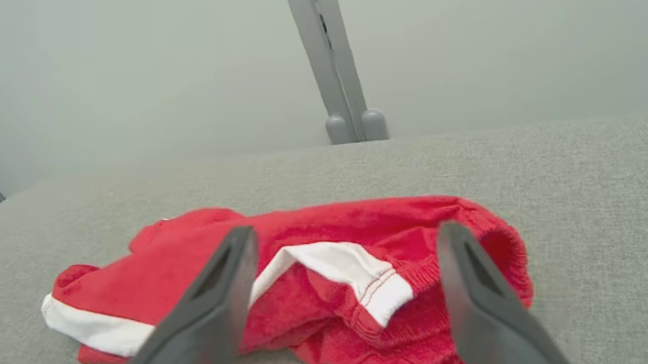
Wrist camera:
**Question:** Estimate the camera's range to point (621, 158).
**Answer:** 32cm

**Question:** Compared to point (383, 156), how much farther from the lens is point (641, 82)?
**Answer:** 21cm

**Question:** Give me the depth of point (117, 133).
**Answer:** 98cm

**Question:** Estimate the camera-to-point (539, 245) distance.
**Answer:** 28cm

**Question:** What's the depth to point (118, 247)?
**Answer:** 42cm

